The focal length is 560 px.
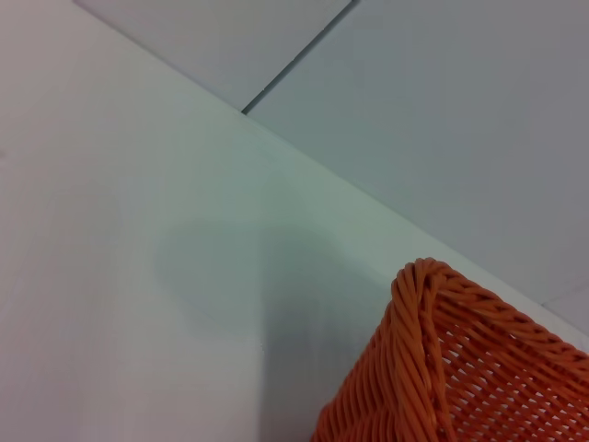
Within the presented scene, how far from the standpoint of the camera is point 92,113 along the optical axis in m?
0.302

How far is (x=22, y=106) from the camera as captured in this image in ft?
0.894

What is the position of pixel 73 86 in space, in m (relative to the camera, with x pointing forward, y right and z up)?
(0.303, -0.115, 0.074)

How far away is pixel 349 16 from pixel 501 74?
11.0cm

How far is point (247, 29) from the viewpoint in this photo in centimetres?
34.9

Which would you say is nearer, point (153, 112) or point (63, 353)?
point (63, 353)

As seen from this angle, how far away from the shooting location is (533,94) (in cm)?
38.2

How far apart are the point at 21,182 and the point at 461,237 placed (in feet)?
1.257

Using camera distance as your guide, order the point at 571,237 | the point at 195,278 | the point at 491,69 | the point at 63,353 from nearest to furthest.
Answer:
the point at 63,353, the point at 195,278, the point at 491,69, the point at 571,237

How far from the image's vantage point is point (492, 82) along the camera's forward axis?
0.375 m

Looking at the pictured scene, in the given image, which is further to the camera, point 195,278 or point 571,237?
point 571,237

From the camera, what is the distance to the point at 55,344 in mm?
221

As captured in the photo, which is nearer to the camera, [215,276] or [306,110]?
[215,276]

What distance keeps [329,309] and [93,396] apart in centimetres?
16.9

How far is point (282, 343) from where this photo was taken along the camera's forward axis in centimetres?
31.0

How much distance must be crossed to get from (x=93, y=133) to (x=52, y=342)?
120 millimetres

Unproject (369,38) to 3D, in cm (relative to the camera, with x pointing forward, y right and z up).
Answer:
(34.9, 5.0, 11.5)

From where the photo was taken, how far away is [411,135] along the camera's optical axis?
414 mm

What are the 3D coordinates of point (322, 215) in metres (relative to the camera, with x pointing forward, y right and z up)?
(0.409, 0.025, 0.006)

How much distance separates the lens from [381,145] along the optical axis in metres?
0.423

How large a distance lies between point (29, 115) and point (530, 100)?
31.3 centimetres

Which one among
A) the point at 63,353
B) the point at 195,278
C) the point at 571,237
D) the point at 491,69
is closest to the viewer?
the point at 63,353

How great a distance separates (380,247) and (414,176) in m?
0.064
